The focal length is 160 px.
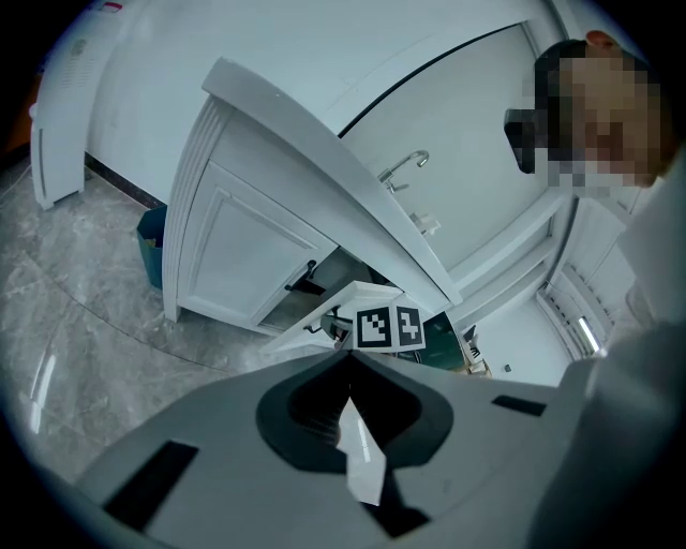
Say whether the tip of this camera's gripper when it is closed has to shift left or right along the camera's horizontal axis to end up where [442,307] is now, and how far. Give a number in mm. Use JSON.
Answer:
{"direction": "right", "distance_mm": 425}

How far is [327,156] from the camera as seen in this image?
0.19m

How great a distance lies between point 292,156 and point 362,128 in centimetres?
68.8

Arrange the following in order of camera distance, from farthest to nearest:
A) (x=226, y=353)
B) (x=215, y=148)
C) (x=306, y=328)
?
(x=226, y=353), (x=306, y=328), (x=215, y=148)

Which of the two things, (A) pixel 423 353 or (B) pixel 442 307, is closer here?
(B) pixel 442 307

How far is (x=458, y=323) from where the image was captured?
2518 mm

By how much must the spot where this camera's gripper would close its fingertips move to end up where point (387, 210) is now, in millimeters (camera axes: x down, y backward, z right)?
(-165, -156, 64)

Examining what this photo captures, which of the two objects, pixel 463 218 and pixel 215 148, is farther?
pixel 463 218

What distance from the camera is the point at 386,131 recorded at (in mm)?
633

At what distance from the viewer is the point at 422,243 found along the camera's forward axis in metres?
0.34

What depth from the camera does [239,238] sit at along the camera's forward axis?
0.944ft

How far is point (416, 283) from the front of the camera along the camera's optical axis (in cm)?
48.2

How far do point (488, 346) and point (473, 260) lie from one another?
2930 millimetres

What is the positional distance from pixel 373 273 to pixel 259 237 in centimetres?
45.9

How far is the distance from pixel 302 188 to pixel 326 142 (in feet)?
0.28

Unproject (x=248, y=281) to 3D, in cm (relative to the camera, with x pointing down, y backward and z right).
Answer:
(1.7, -37.6, -25.0)

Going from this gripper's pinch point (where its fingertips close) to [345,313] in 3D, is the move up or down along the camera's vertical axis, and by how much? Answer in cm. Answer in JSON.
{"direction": "down", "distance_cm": 3.9}

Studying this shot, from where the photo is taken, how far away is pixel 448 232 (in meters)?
1.16

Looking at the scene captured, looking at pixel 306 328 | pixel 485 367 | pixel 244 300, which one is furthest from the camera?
pixel 485 367

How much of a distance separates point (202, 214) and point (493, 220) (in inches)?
73.70

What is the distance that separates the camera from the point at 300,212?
27.3cm

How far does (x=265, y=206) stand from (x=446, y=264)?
1651 millimetres

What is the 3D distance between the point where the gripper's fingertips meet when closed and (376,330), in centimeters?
10.0

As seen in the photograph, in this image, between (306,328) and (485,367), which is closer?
(306,328)

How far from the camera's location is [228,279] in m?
0.36

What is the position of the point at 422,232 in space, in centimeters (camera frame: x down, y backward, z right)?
(-24.1, -84.9, 43.4)

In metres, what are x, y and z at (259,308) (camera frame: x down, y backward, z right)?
(0.105, -0.464, -0.268)
